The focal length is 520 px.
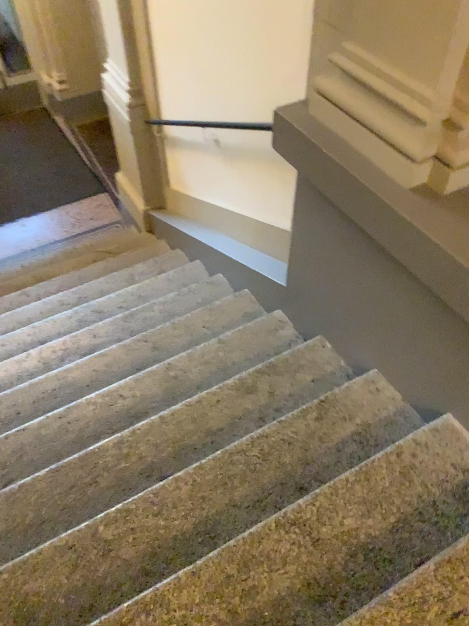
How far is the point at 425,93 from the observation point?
4.59 feet

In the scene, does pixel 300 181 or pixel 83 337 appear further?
pixel 83 337

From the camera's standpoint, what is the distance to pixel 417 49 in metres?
1.38

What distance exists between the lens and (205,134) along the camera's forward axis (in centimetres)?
312

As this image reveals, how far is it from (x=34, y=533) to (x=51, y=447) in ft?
1.36

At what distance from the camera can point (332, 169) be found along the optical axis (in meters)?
1.66

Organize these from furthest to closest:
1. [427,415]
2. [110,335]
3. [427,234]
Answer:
[110,335] → [427,415] → [427,234]

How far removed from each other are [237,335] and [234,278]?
0.49 m

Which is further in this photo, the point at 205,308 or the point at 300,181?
the point at 205,308

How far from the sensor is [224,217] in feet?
10.7

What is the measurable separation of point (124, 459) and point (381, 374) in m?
1.05

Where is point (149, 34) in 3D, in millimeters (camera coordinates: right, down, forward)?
(-549, -1768, 3363)

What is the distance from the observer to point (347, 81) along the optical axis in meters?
1.69

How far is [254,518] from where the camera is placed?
1.63 metres

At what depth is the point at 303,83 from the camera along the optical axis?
2.05 meters

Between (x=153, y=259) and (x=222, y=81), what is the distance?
63.9 inches

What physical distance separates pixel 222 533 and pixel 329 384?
797mm

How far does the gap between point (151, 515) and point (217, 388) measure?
65cm

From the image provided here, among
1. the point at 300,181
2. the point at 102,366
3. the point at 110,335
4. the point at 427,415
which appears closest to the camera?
the point at 427,415

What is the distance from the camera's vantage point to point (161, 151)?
3857 millimetres

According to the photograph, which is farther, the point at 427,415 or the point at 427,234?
the point at 427,415

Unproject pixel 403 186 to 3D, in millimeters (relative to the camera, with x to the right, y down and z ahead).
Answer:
(503, -357, 1533)

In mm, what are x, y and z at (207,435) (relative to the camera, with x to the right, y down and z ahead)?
(-101, 504, 2025)
